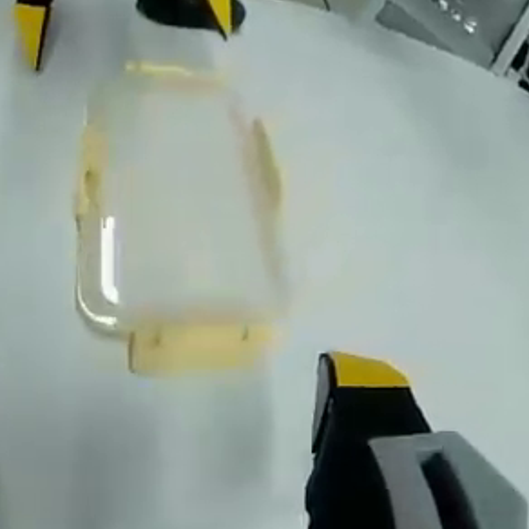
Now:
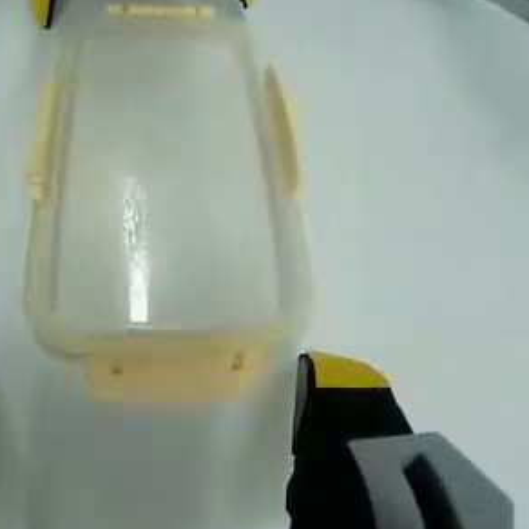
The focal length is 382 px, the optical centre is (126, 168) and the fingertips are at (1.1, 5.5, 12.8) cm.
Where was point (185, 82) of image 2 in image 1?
[185, 129]
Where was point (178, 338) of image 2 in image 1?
[202, 314]
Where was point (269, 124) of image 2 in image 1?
[254, 162]
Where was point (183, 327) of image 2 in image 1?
[209, 303]
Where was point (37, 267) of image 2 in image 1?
[86, 263]
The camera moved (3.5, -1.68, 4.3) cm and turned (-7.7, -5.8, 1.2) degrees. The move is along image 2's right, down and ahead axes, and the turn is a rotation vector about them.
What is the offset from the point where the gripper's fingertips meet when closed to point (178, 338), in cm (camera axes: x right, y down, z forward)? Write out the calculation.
Match in image 1: (202, 314)
Lens distortion: noticeable, but triangulation still works here
Without the rotation = (202, 314) rotated by (7.7, 5.8, -1.2) degrees = (242, 259)
Parallax in y = 259 - 338 = -79 px
Pixels from centre = 259 - 168 = 91 px
Depth = (focal length * move down - pixels from centre * move ahead) / parallax = (382 * (-1.68) - 91 * 4.3) / (-79) = (-641.76 - 391.3) / (-79) = -1033.06 / (-79) = 13.1 cm
Right of the camera ≈ 1.9 cm
Down from the camera ≈ 6.2 cm
Offset = (right, down, depth) - fingertips = (1.9, 6.2, 13.1) - (1.1, 5.5, 12.8) = (0.8, 0.7, 0.3) cm
Is that point where the fingertips would close? yes
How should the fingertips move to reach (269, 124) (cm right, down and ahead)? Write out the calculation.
Match in image 1: (254, 162)
Lens distortion: small
Without the rotation = (254, 162) rotated by (7.7, 5.8, -1.2) degrees = (300, 106)
Parallax in x = 300 - 269 = 31 px
Pixels from centre = 300 - 126 = 174 px
Depth = (focal length * move right - pixels from centre * move ahead) / parallax = (382 * 3.5 - 174 * 4.3) / 31 = (1337 - 748.2) / 31 = 588.8 / 31 = 19.0 cm
Right of the camera ≈ 7.6 cm
Down from the camera ≈ -2.4 cm
Offset = (right, down, depth) - fingertips = (7.6, -2.4, 19.0) - (1.1, 5.5, 12.8) = (6.5, -7.9, 6.2) cm
Is that point where the fingertips would close? no
